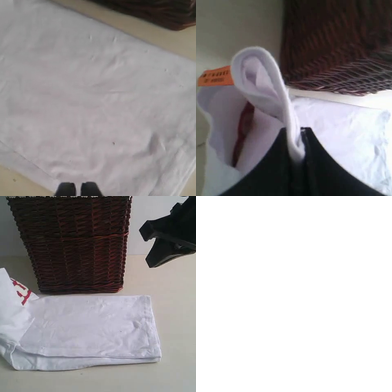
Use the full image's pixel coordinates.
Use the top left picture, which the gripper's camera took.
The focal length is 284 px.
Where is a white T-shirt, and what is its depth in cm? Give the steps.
Position in the image: (83, 100)
Edges: (4, 165), (83, 16)
Size in pixels = sqrt((83 - 4)^2 + (165 - 16)^2) = 169 px
Actual size ≈ 23.5 cm
Distance = focal length * actual size / size in pixels = 284 * 23.5 / 169 = 39.5 cm
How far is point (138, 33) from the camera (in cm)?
37.0
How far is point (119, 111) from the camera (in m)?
0.36
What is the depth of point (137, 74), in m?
0.36
